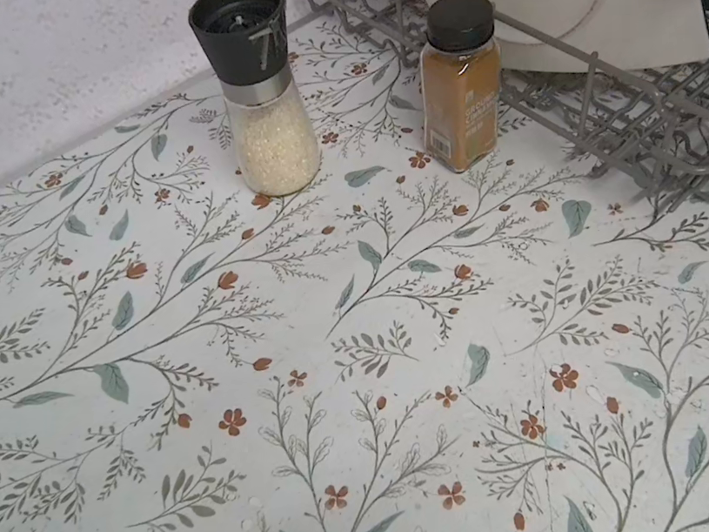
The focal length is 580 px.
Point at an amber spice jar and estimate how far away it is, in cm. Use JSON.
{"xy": [461, 56], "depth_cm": 37.5}
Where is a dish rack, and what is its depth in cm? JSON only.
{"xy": [635, 124], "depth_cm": 43.9}
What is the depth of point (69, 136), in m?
0.568
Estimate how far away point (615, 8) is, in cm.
34.0
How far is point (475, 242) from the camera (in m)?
0.405
